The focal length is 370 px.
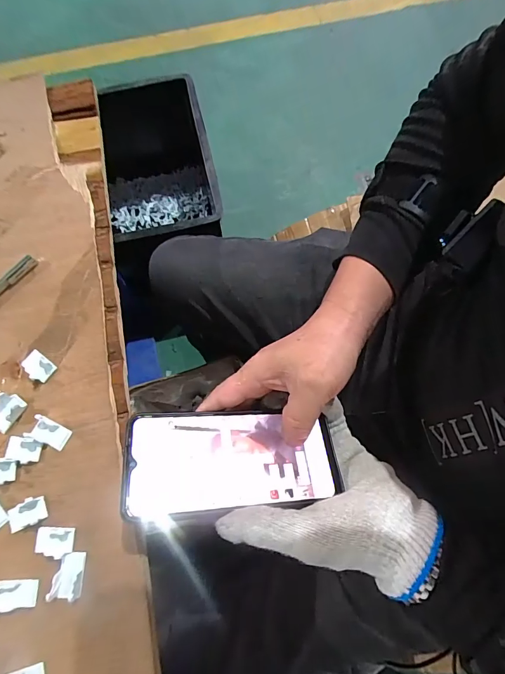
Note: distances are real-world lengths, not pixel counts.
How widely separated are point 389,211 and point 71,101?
37.5 centimetres

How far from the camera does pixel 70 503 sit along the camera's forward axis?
0.298 meters

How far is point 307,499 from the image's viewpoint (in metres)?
0.275

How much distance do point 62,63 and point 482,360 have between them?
1.547m

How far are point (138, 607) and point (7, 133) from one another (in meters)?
0.489

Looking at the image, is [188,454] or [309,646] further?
[309,646]

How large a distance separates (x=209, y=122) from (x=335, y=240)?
898 millimetres

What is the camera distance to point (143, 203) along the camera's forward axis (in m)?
1.050

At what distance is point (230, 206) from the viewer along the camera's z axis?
41.93 inches

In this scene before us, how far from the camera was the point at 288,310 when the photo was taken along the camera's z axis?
44.2 cm

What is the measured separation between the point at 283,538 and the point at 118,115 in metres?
1.022

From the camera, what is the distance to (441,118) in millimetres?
278

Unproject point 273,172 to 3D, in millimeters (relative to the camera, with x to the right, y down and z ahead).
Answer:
(65, -499, 1113)

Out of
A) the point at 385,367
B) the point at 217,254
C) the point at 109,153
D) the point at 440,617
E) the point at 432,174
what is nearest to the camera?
the point at 440,617

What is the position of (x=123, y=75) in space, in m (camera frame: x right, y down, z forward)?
(-0.461, -0.931, 1.304)

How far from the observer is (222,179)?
1073 mm

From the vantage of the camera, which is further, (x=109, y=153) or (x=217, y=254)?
(x=109, y=153)

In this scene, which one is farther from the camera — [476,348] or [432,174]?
[432,174]

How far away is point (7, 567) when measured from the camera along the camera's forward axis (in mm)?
286

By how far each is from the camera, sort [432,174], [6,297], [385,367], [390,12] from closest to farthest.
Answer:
1. [432,174]
2. [6,297]
3. [385,367]
4. [390,12]

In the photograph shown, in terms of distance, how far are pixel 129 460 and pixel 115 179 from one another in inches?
40.47

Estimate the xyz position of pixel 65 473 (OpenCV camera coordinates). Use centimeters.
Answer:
(-15.5, 11.4, 30.4)

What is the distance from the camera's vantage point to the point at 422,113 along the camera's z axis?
0.965 ft
